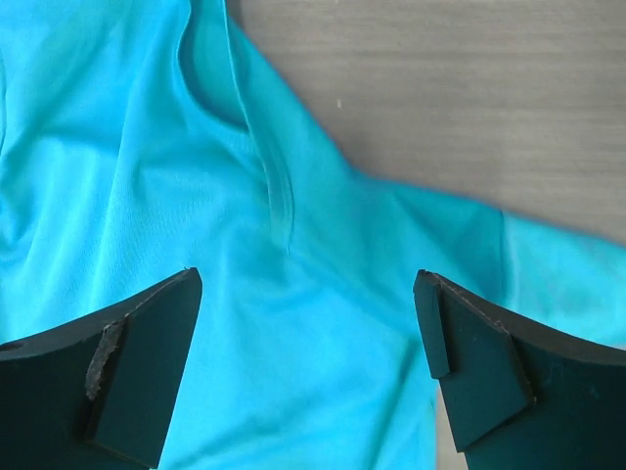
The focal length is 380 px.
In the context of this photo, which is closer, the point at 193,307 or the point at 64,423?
the point at 64,423

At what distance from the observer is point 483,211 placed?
24.3 cm

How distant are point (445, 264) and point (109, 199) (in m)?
0.234

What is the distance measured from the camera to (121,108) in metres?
0.260

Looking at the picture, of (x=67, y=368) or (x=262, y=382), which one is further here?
(x=262, y=382)

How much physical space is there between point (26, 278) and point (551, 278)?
37.0 cm

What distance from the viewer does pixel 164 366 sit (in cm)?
11.6

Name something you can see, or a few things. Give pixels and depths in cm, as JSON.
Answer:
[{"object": "sleeve", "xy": [548, 274], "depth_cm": 23.5}]

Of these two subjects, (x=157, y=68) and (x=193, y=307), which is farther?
(x=157, y=68)

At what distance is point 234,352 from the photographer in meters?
0.266

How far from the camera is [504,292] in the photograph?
0.796 feet

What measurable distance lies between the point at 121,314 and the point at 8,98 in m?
0.263

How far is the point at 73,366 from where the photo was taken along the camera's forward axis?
0.073m

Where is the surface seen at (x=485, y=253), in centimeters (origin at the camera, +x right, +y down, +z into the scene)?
(10.9, 1.2, 24.3)

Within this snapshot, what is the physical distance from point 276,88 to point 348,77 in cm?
4.7

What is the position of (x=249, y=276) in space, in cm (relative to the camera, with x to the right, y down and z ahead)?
(-4.4, 2.9, 26.0)

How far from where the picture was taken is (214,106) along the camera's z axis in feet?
0.834

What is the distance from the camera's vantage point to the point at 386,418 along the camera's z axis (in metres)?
0.261
